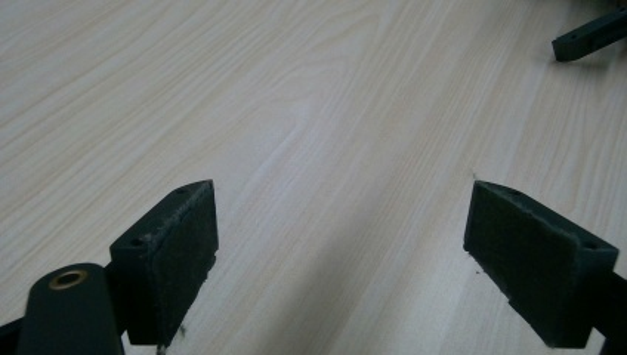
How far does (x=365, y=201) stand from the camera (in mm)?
177

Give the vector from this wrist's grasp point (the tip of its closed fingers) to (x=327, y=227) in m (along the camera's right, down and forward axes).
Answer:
(-0.002, 0.018, 0.055)

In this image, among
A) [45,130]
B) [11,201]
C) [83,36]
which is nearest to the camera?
[11,201]

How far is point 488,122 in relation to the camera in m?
0.209

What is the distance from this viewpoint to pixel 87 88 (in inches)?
8.04

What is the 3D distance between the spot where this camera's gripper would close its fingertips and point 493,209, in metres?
0.048

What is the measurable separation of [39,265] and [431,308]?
0.617ft

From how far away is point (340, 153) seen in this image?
19.1cm

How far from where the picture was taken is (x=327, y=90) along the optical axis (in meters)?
0.214

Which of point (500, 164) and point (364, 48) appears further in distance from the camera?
point (364, 48)

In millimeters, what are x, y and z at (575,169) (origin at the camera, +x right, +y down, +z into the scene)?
(161, -5, 195)

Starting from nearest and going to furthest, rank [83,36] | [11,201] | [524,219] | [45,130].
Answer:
[524,219] → [11,201] → [45,130] → [83,36]

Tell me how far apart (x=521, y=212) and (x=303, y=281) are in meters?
0.105

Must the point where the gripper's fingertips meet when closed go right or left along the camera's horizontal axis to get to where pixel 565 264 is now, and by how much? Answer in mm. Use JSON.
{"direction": "right", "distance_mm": 42}

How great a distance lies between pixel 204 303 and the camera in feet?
0.486

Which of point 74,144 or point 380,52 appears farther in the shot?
point 380,52

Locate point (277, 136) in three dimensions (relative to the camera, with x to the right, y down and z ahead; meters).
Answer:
(-0.022, -0.025, 0.194)

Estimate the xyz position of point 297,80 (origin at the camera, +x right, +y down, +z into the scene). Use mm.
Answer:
(-11, -66, 217)

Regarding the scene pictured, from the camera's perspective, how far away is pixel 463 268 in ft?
0.534

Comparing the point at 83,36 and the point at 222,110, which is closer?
the point at 222,110

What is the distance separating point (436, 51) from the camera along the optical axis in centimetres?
23.9

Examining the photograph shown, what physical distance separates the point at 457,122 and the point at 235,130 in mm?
141

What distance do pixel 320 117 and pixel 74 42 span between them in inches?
7.18

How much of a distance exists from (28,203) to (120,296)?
14.9 cm

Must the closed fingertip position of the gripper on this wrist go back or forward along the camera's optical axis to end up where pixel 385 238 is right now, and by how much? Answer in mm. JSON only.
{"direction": "forward", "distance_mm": 54}

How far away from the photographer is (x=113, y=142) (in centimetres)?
18.6

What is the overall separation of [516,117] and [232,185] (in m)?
0.188
